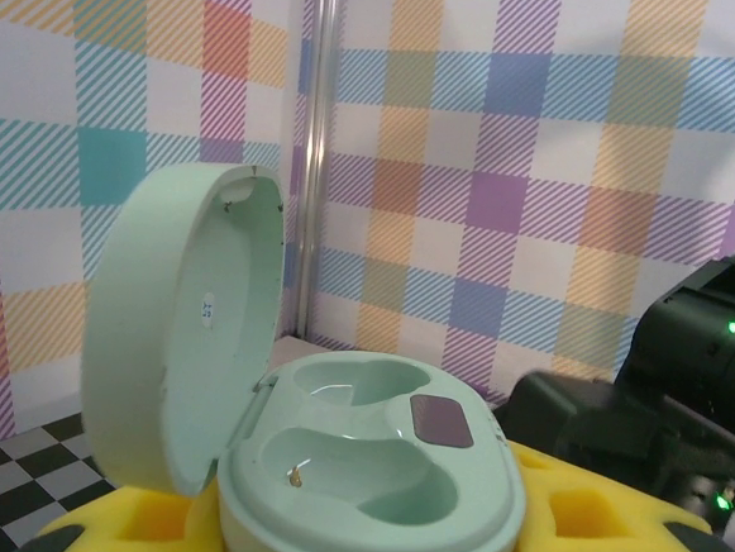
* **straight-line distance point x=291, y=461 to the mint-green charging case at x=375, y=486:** 1.2 centimetres
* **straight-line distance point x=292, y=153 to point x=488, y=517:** 88.2 centimetres
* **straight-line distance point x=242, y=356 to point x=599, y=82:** 75.3 centimetres
